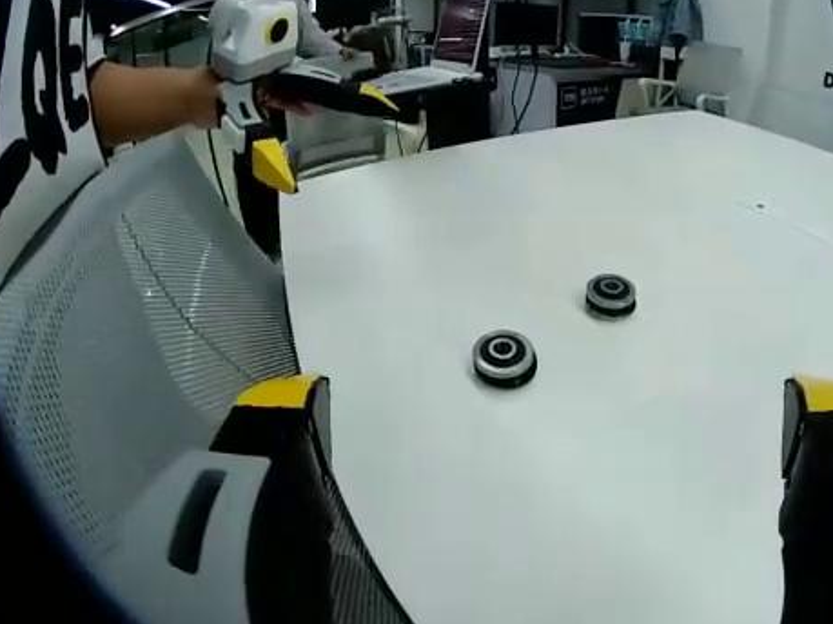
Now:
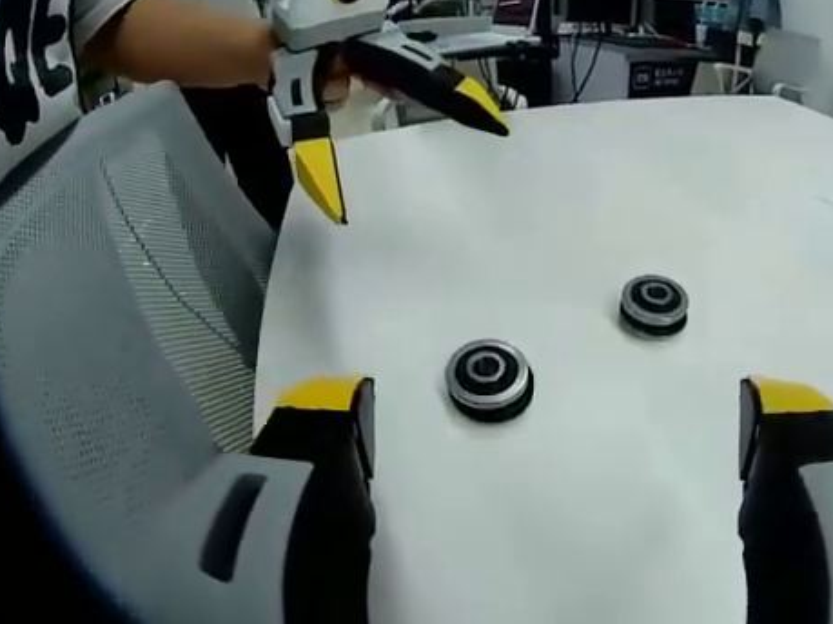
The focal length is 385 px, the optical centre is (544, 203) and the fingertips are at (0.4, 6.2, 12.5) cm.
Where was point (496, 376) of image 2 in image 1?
[510, 354]
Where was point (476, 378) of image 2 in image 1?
[496, 356]
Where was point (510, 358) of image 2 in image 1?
[519, 342]
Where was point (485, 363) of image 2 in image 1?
[502, 346]
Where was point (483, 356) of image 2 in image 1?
[500, 341]
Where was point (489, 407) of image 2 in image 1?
[507, 377]
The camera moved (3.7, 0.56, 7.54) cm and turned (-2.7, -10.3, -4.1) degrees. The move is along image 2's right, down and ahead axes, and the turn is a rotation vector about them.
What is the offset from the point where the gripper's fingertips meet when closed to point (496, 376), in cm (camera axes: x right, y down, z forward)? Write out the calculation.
Same point in image 1: (510, 354)
Lens distortion: small
With the camera's turn undone = (510, 354) rotated by (2.7, 10.3, 4.1) degrees = (569, 333)
Shift in x = 569 - 496 = 73 px
Pixels from centre = 569 - 544 = 25 px
Depth = (focal length * move right - pixels from centre * move ahead) / shift = (385 * 3.7 - 25 * 7.54) / 73 = (1424.5 - 188.5) / 73 = 1236 / 73 = 16.9 cm
Right of the camera: about -2.3 cm
Down from the camera: about 8.2 cm
Offset = (right, down, depth) - fingertips = (-2.3, 8.2, 16.9) - (0.4, 6.2, 12.5) = (-2.7, 2.0, 4.4) cm
Between the fingers? no
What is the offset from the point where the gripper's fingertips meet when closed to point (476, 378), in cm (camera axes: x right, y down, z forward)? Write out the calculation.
Same point in image 1: (496, 356)
Lens distortion: small
With the camera's turn undone = (496, 356) rotated by (2.7, 10.3, 4.1) degrees = (556, 333)
Shift in x = 556 - 476 = 80 px
Pixels from centre = 556 - 544 = 12 px
Depth = (focal length * move right - pixels from centre * move ahead) / shift = (385 * 3.7 - 12 * 7.54) / 80 = (1424.5 - 90.48) / 80 = 1334.02 / 80 = 16.7 cm
Right of the camera: about -3.2 cm
Down from the camera: about 8.2 cm
Offset = (right, down, depth) - fingertips = (-3.2, 8.2, 16.7) - (0.4, 6.2, 12.5) = (-3.6, 2.0, 4.2) cm
Between the fingers? no
